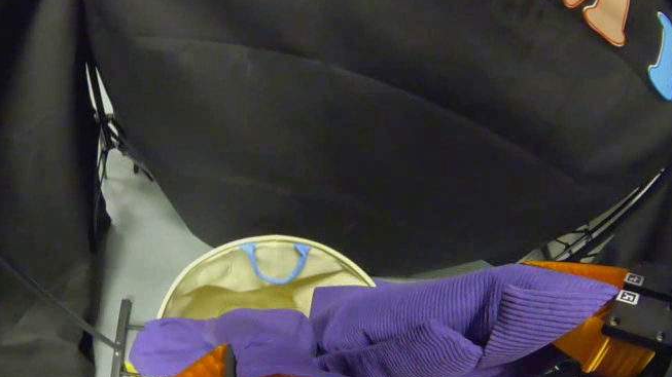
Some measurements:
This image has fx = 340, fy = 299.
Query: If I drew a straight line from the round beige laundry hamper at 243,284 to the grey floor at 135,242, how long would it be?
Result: 34.4 cm
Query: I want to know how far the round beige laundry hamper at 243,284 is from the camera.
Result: 38.2 cm
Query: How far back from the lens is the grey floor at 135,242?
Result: 56.7 cm
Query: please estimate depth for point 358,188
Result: 55.4 cm
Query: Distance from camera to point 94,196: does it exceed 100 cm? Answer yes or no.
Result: no
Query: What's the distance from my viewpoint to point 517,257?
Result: 70.1 cm
